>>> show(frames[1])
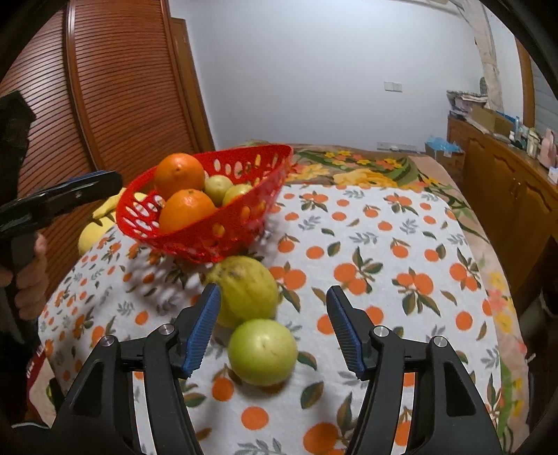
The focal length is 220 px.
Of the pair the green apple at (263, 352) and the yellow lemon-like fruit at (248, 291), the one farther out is the yellow lemon-like fruit.
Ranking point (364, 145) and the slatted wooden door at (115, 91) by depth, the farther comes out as point (364, 145).
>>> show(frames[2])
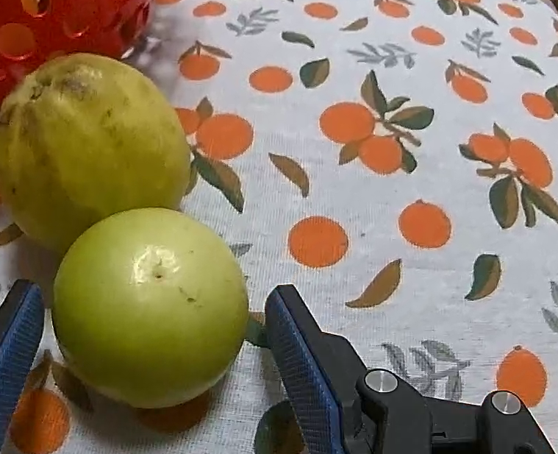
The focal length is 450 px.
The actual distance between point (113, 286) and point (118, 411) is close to 0.05 metres.
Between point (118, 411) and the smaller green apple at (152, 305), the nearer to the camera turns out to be the smaller green apple at (152, 305).
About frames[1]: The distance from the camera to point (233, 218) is 0.18 metres.
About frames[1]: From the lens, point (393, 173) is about 0.95 metres away.
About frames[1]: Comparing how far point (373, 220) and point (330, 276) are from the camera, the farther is point (373, 220).
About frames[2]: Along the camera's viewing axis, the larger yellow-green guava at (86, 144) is 0.11 metres out.
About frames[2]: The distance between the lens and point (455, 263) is 0.15 metres.
